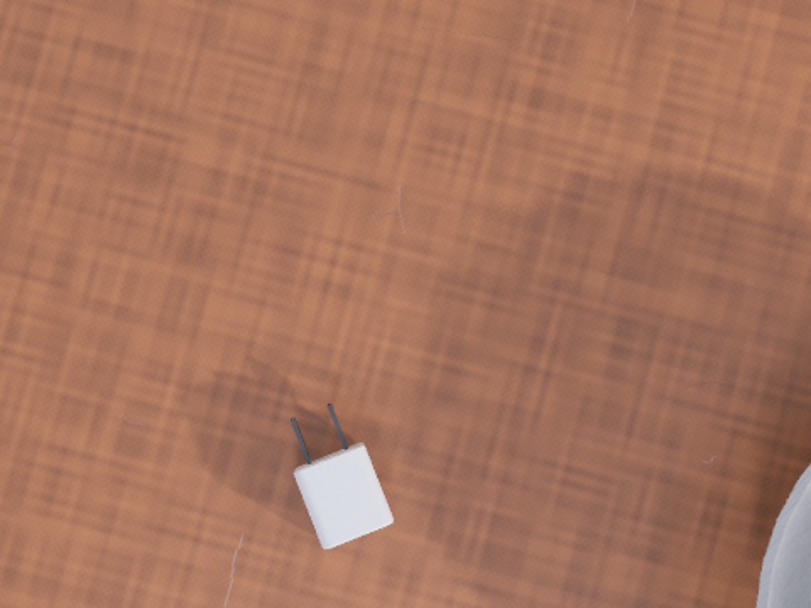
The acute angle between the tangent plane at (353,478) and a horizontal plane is 0°.
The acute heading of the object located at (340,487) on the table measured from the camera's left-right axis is 68°.
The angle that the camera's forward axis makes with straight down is 4°.
